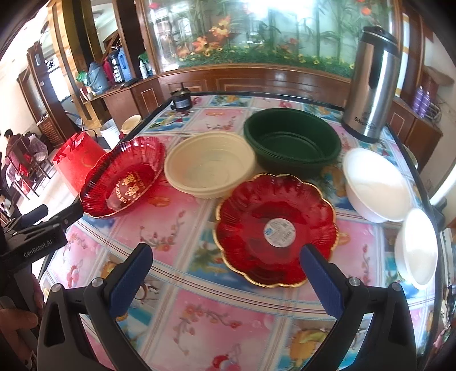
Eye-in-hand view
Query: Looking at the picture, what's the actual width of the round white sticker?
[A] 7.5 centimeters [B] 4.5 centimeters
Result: B
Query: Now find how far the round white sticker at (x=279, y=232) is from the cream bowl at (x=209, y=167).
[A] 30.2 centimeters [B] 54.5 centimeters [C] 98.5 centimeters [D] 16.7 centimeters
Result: D
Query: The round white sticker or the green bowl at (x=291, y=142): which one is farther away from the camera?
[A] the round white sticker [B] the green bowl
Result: B
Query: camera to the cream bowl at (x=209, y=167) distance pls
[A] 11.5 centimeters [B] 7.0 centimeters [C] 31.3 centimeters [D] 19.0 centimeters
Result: C
